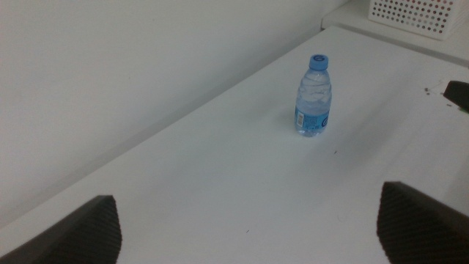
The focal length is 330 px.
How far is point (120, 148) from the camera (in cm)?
69.5
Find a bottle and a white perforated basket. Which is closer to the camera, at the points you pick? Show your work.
Bottle: at (314, 95), depth: about 59.9 cm
White perforated basket: at (414, 15), depth: about 86.3 cm
Compare the depths: 59.9 < 86.3
Closer: bottle
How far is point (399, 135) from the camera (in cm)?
63.5
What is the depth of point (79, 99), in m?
0.579
